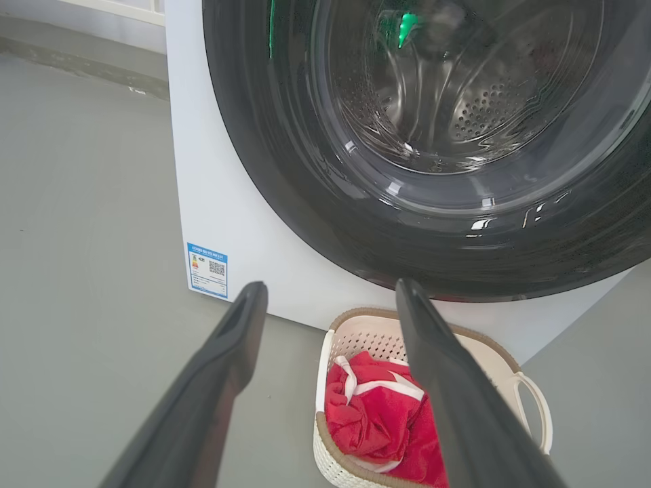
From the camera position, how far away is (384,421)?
436 millimetres

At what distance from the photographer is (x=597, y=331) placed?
0.778 metres

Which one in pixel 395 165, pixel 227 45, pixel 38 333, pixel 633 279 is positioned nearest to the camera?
pixel 227 45

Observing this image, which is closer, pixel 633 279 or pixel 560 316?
pixel 560 316

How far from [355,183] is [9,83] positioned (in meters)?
1.343

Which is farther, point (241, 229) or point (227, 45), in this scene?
point (241, 229)

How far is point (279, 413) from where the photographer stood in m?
0.503

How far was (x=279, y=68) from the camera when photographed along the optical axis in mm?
322

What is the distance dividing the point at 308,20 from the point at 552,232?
334mm

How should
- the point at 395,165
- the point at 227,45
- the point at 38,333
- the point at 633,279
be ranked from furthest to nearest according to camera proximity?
1. the point at 633,279
2. the point at 38,333
3. the point at 395,165
4. the point at 227,45

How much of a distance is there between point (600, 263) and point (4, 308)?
2.786ft

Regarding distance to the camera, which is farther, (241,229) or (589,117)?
(241,229)

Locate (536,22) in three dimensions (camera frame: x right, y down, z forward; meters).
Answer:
(0.195, -0.205, 0.287)

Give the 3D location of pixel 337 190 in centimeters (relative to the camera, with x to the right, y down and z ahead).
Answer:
(1.4, -6.3, 38.6)

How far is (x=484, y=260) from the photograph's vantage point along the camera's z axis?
1.269 feet

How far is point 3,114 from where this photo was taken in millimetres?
920

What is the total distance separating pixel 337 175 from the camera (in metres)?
0.385

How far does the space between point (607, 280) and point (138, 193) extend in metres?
0.924

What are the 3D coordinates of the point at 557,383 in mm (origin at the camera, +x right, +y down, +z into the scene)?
(459, 278, 640)

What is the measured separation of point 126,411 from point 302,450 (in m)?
0.254

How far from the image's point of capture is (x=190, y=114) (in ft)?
1.282

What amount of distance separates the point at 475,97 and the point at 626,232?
207 mm

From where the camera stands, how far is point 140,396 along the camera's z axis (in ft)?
1.579
